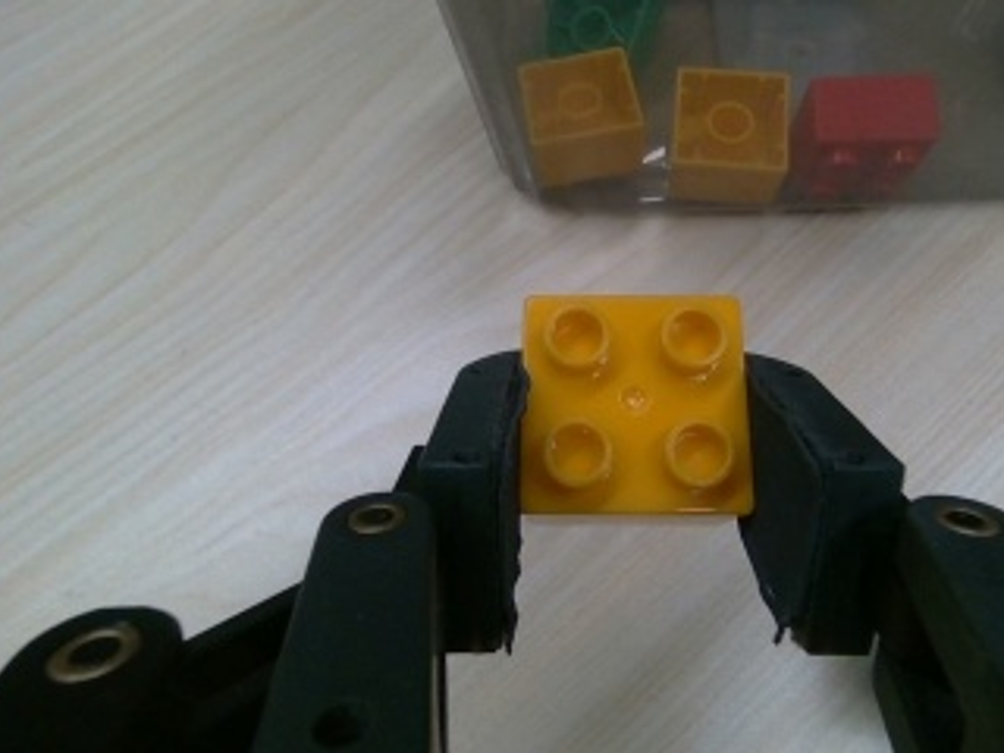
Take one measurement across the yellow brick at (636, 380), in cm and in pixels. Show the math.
Real size ≈ 2.9 cm
Edges: (636, 299), (636, 512)
Size in the image = 512 - 299 = 213 px
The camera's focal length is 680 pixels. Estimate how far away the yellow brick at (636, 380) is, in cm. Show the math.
Depth = focal length · real size / size in the image = 680 · 2.9 / 213 = 9.3 cm
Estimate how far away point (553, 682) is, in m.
0.165
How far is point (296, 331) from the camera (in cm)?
20.6
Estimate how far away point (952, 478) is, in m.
0.177
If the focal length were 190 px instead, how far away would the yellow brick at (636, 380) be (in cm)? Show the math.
Depth = focal length · real size / size in the image = 190 · 2.9 / 213 = 2.6 cm
